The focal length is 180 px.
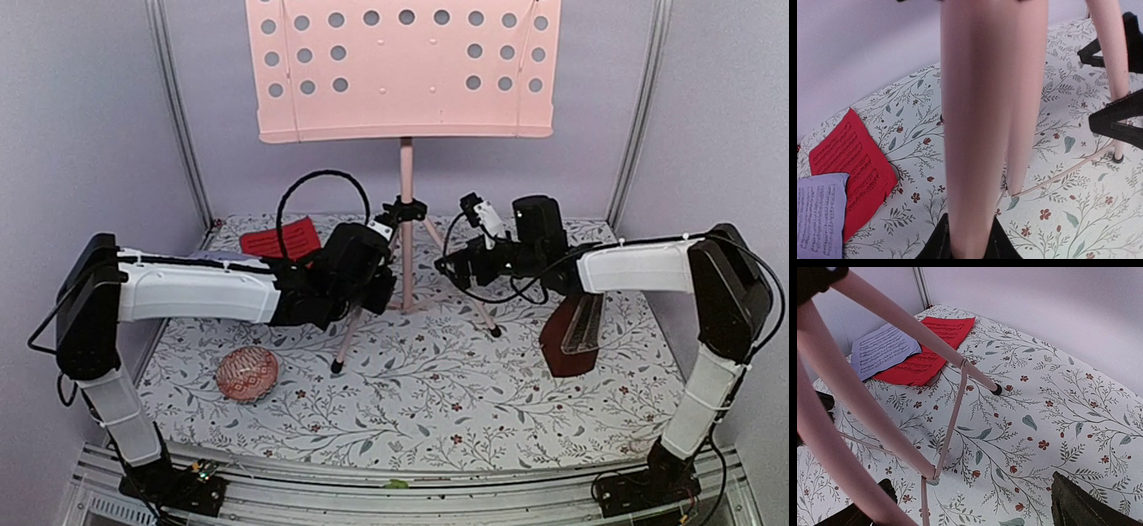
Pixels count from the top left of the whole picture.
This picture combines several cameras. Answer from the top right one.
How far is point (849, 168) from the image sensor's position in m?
0.331

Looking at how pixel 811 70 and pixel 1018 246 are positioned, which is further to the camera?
pixel 811 70

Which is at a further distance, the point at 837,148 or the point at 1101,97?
the point at 837,148

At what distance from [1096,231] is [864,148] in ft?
1.451

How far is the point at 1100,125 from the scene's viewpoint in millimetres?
101

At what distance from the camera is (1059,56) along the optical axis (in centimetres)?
39.4

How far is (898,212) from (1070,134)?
1.026ft

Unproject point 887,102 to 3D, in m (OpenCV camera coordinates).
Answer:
(-0.201, -0.061, 0.423)

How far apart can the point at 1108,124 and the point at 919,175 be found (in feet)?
0.908

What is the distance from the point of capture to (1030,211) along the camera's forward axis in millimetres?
228

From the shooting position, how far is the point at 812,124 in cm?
43.5

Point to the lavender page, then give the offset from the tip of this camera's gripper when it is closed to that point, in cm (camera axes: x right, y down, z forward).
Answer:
(819, 216), offset (-32.7, 14.3, 18.4)

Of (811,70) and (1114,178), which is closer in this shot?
(1114,178)

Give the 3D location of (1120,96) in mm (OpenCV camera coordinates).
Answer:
(92, -18, 85)

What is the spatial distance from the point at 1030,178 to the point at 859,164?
0.325 metres

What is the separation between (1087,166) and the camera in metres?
0.242

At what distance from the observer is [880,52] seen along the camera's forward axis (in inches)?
15.50

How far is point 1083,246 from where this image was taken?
179 millimetres
